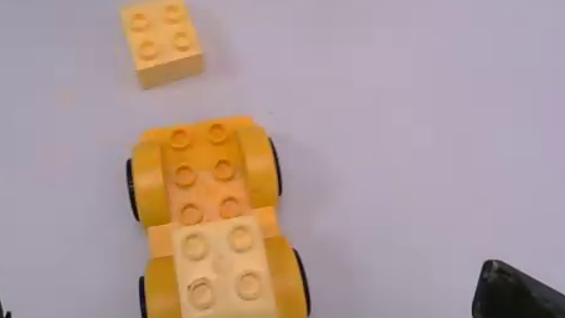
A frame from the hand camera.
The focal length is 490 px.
If the loose block at (162, 40) slid sideways at a constant speed, which way, left or right, would get it out of the photo sooner?
(1) left (2) right
-> 1
Printing this photo line by line beginning at the top, would the loose block at (162, 40) start printing earlier than the pale yellow block at (227, 295)?
(1) yes (2) no
-> 1
